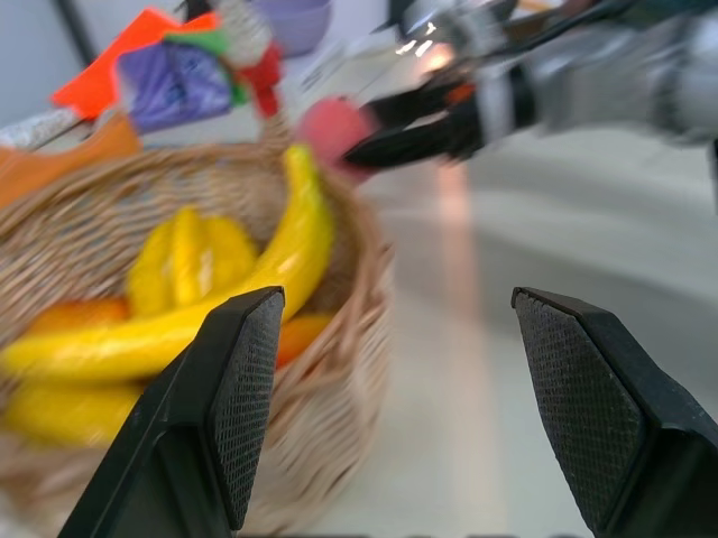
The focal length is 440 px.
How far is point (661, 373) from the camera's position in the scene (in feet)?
0.22

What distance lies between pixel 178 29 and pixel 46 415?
24.15 inches

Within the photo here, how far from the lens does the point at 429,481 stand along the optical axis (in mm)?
202

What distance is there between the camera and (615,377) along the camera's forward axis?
66 millimetres

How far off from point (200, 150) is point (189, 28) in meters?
0.48

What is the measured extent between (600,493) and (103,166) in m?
0.26

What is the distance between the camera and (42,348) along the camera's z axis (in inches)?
7.10

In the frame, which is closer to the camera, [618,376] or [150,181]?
[618,376]

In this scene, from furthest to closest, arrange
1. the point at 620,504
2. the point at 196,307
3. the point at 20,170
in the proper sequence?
the point at 20,170 → the point at 196,307 → the point at 620,504

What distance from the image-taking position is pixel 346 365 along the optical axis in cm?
15.2

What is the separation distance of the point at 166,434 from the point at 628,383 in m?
0.07

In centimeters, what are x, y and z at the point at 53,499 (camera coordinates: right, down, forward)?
(-8.8, 6.6, 12.7)

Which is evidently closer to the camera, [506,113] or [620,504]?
[620,504]

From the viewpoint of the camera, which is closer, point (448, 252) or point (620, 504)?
point (620, 504)

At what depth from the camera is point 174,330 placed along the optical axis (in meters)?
0.20

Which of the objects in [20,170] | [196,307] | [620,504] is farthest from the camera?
[20,170]

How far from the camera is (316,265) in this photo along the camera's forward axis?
22.3cm

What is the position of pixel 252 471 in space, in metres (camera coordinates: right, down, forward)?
(-0.018, 0.035, 0.077)

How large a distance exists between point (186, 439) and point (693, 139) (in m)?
0.29

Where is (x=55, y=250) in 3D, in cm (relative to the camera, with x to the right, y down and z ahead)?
(-16.5, -1.1, 23.9)

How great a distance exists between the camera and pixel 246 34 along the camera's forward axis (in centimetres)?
19.6

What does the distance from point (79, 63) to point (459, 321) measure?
92.1 cm

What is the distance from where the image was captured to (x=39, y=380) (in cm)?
18.4
